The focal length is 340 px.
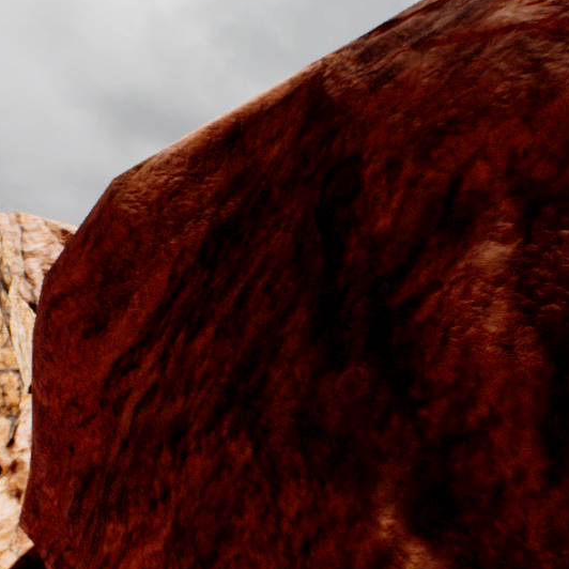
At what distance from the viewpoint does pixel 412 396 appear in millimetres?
1452

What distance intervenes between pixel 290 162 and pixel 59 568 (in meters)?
5.19

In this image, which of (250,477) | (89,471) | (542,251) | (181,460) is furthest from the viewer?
(89,471)

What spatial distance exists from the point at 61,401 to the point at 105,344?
0.84 metres

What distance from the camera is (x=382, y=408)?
4.95 feet

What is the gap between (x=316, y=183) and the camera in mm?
2267

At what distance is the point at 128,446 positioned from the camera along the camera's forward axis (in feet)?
8.40

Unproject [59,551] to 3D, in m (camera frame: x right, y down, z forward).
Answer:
(-2.63, 3.12, 3.91)

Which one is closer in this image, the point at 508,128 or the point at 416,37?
the point at 508,128

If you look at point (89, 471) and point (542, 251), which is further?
point (89, 471)

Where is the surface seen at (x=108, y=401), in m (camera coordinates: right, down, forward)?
(-1.48, 0.99, 2.85)

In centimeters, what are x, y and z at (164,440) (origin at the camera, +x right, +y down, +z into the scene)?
(-81, 105, 228)

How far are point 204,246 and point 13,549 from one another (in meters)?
22.6

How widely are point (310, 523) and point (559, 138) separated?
6.79 ft

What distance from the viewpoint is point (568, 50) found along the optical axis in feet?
5.32

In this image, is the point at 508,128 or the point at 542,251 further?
the point at 508,128

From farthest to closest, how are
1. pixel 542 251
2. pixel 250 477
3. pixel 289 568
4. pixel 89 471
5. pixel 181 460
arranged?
1. pixel 89 471
2. pixel 181 460
3. pixel 250 477
4. pixel 289 568
5. pixel 542 251

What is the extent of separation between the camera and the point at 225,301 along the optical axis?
2377 mm

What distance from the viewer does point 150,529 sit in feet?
7.35

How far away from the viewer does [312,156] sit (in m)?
2.31

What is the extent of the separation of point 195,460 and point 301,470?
0.78 metres

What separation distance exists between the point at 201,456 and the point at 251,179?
1981 mm

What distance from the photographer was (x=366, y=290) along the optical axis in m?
1.85
